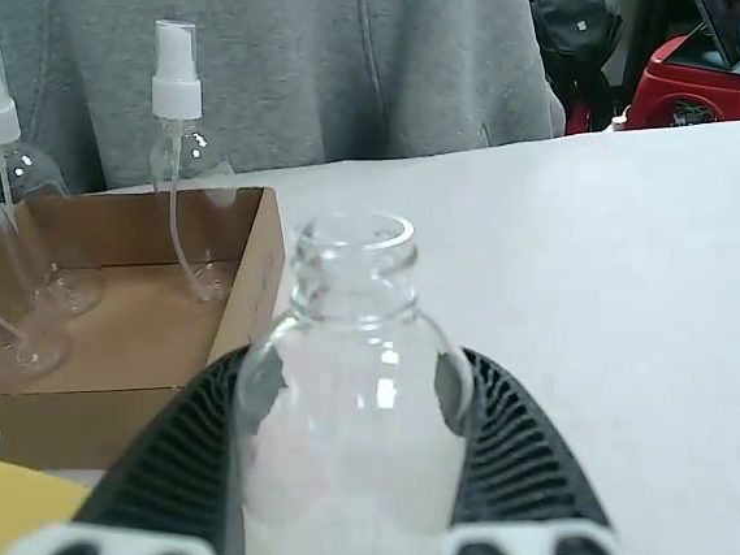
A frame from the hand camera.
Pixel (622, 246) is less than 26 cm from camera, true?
No.
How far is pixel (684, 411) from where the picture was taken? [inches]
Looks like 10.6 in.
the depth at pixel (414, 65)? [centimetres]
45.0 cm, roughly.
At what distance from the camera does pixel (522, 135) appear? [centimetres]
About 50.6 cm.
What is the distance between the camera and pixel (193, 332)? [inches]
Around 12.9 in.
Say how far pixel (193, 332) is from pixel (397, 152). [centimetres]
They're about 24.5 cm apart.
